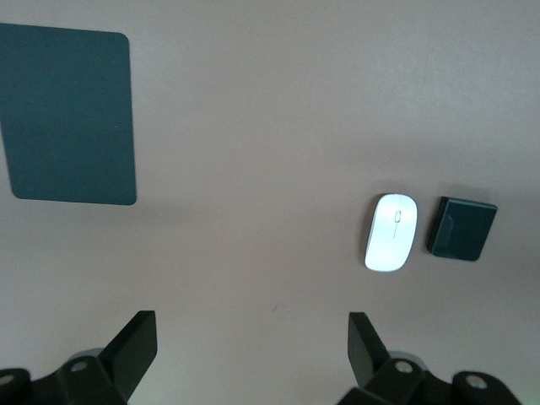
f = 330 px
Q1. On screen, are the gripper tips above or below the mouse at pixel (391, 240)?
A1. below

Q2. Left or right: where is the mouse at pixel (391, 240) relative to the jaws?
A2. right

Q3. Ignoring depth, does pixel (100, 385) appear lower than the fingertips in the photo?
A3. yes

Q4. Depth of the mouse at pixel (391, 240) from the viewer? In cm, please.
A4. approx. 43.4 cm

